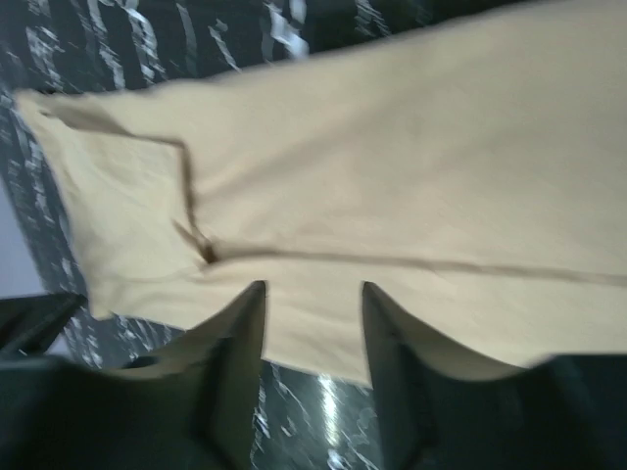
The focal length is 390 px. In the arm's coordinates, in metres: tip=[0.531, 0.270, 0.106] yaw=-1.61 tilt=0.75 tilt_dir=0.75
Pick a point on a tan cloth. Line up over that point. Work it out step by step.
Tan cloth: pixel (443, 165)
Going straight down, the gripper lands at: (400, 225)
Error right in the picture ≈ 0.021 m
Error up in the picture ≈ 0.036 m
Picture right, in the arm's axes = (cos(yaw), sin(yaw)) = (cos(-1.61), sin(-1.61)) = (-0.039, -0.999)
Picture up, in the arm's axes = (-sin(yaw), cos(yaw)) = (0.999, -0.039)
Move = error right × picture right + error up × picture up = 0.021 × (-0.039, -0.999) + 0.036 × (0.999, -0.039) = (0.035, -0.022) m
Target = tip + move = (0.531, 0.270) + (0.035, -0.022) = (0.566, 0.248) m
Length of the move = √(0.035² + (-0.022)²) = 0.041 m
Already lined up (within 0.02 m)? 0.041 ≥ 0.02, so no
